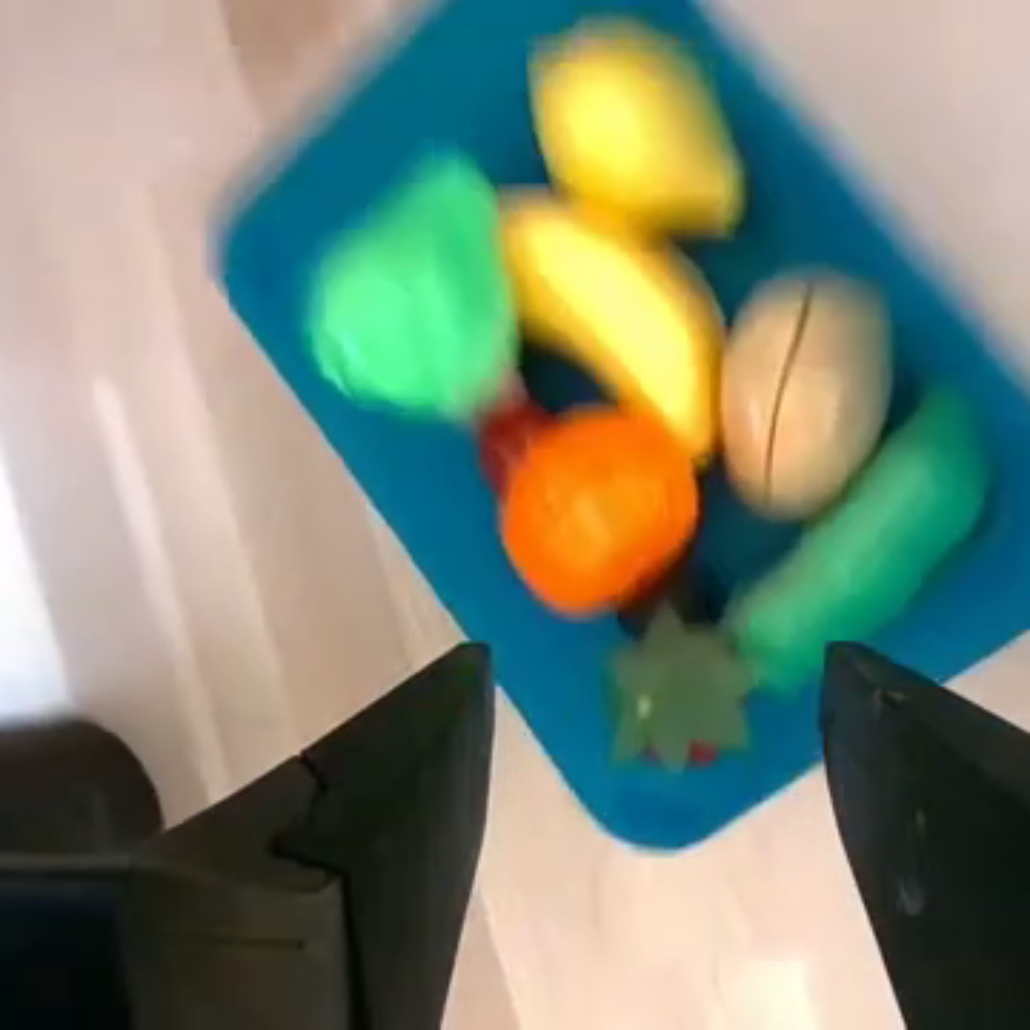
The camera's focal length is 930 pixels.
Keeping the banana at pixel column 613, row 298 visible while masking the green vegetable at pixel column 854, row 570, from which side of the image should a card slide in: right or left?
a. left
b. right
b
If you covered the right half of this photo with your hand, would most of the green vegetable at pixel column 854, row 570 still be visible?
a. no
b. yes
a
